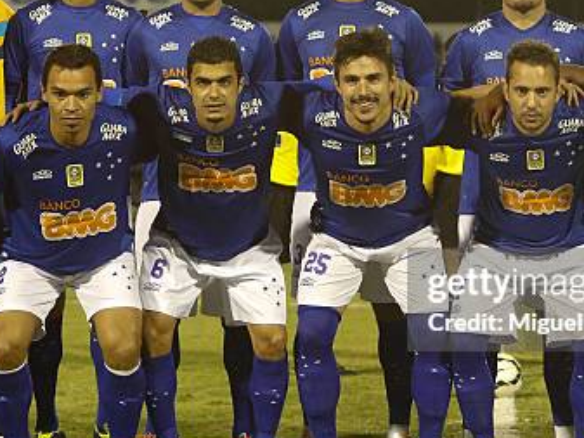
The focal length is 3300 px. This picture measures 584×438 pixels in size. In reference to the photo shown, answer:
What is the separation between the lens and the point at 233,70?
535 inches

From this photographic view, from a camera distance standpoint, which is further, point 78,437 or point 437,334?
point 78,437

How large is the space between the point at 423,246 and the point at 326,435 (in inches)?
36.1

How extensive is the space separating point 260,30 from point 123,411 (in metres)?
2.51

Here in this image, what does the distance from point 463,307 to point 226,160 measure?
3.86ft

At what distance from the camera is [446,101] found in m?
14.1

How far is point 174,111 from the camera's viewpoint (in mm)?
13914

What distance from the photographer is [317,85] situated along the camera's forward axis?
14167 mm

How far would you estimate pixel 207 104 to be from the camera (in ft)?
44.6

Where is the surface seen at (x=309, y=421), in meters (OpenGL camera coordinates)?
(0.07, -0.84, -13.74)

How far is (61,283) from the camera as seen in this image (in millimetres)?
13595

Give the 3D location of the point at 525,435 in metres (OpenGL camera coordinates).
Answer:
(1.15, -1.07, -16.25)

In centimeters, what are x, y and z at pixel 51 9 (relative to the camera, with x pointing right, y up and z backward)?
(-110, 96, -1505)

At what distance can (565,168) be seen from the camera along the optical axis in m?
13.8

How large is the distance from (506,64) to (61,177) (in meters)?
1.97

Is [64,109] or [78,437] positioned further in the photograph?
[78,437]

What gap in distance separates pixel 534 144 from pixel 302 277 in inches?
44.3

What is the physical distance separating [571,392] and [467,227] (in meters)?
0.97

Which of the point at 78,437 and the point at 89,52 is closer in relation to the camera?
the point at 89,52

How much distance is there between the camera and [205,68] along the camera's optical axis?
13560 millimetres

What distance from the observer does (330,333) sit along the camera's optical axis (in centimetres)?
1369
